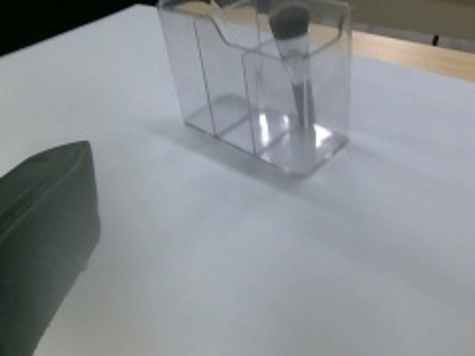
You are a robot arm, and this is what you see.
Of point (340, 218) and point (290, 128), point (290, 128) is higher.
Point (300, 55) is 8.7 centimetres above the tabletop.
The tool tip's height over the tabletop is 12.2 centimetres.
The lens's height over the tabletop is 19.0 centimetres.
